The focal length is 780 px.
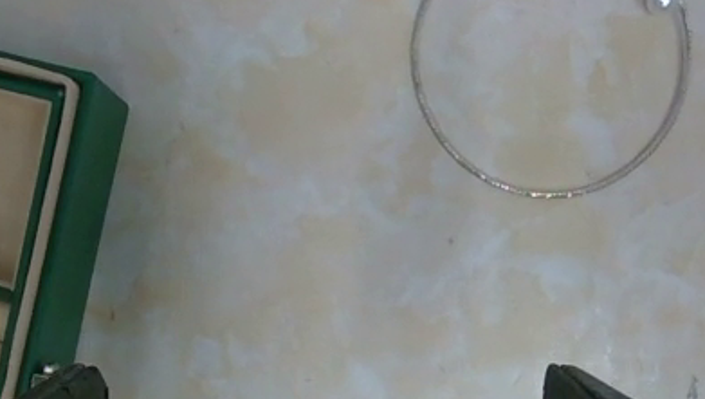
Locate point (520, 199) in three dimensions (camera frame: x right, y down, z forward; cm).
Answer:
(6.7, 0.1, 32.0)

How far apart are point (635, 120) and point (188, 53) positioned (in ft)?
0.60

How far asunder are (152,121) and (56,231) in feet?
0.25

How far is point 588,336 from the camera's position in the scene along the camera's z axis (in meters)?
0.32

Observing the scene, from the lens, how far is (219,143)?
0.31 meters

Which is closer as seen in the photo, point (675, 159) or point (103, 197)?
point (103, 197)

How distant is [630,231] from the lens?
32.3cm

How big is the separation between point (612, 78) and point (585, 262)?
0.247ft

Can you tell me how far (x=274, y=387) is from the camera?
1.005 ft

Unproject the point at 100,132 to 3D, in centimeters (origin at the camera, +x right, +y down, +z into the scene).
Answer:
(-8.8, -2.3, 27.2)

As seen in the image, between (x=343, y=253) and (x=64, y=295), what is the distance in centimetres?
10.8

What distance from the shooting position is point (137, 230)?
306mm

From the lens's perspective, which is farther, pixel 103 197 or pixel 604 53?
pixel 604 53

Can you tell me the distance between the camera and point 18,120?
0.834 feet

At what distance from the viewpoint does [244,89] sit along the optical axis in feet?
1.03

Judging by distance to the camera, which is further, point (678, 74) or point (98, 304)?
point (678, 74)

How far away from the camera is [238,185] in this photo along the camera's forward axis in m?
0.31

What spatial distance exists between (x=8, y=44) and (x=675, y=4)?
0.27 metres

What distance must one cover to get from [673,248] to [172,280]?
20.5 cm

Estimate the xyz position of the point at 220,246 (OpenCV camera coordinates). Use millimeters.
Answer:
(-53, 19, 308)

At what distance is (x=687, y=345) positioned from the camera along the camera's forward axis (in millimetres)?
322
